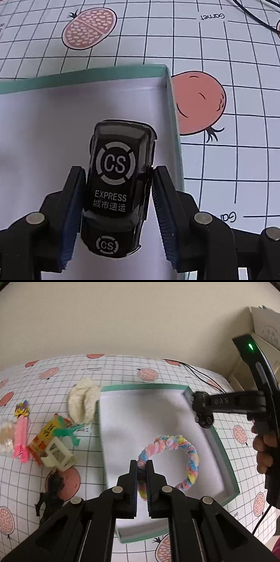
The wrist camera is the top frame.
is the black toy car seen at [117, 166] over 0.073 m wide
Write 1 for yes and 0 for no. 0
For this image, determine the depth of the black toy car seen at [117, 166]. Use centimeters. 10.1 cm, roughly.
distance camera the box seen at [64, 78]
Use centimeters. The depth is 21.8 cm.
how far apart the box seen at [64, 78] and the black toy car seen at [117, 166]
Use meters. It comes to 0.136 m.
